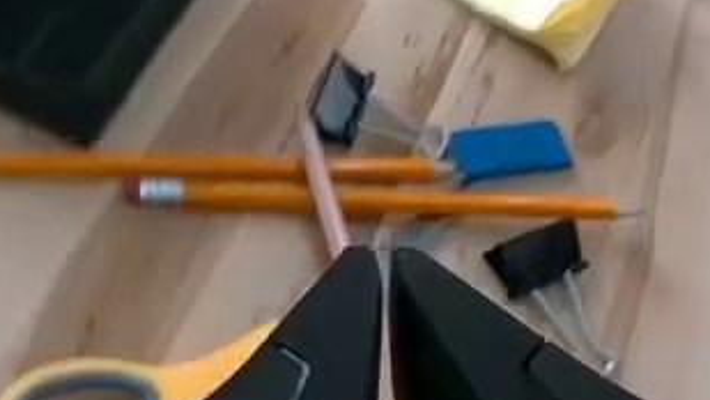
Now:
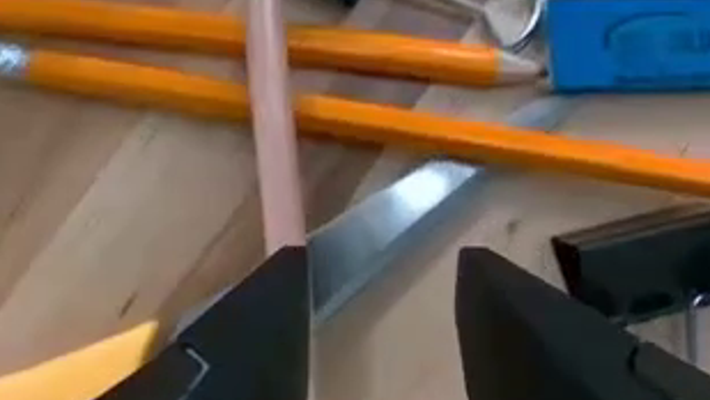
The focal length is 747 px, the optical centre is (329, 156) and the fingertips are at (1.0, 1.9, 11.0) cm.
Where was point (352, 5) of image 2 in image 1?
[350, 146]
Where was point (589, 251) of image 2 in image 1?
[507, 254]
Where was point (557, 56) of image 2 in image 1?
[462, 160]
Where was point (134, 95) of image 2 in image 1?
[242, 204]
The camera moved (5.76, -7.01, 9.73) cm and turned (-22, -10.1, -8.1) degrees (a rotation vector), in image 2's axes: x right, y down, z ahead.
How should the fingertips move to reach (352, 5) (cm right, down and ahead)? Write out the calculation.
Same point in image 1: (350, 146)
Lens distortion: small
With the camera's turn undone = (350, 146) rotated by (22, 10.1, 8.1) degrees = (516, -147)
Shift in x = 516 - 352 = 164 px
Pixels from centre = 516 - 329 = 187 px
Depth = (focal length * move right - pixels from centre * move ahead) / shift = (747 * 5.76 - 187 * 9.73) / 164 = (4302.72 - 1819.51) / 164 = 2483.21 / 164 = 15.1 cm
Right of the camera = (x - centre x) * depth / focal length = (352 - 329) * 15.1 / 747 = 0.5 cm
Down from the camera = (y - centre y) * depth / focal length = (5 - 156) * 15.1 / 747 = -3.1 cm
From the fingertips = (right, down, depth) - fingertips = (0.5, -3.1, 15.1) - (1.0, 1.9, 11.0) = (-0.5, -5.0, 4.1) cm
If I closed now, would that point be between the fingertips? no
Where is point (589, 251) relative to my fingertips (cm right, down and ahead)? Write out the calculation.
Same point in image 1: (507, 254)
Lens distortion: small
With the camera's turn undone = (507, 254) rotated by (22, 10.1, 8.1) degrees = (664, -4)
Shift in y = -4 - 251 = -255 px
Pixels from centre = -4 - 156 = -160 px
Depth = (focal length * move down - pixels from centre * move ahead) / shift = (747 * (-7.01) - (-160) * 9.73) / (-255) = (-5236.47 - (-1556.8)) / (-255) = -3679.67 / (-255) = 14.4 cm
Right of the camera = (x - centre x) * depth / focal length = (589 - 329) * 14.4 / 747 = 5.0 cm
Down from the camera = (y - centre y) * depth / focal length = (251 - 156) * 14.4 / 747 = 1.8 cm
From the fingertips = (right, down, depth) - fingertips = (5.0, 1.8, 14.4) - (1.0, 1.9, 11.0) = (4.0, -0.1, 3.4) cm
If I closed now, would that point be between the fingertips? no
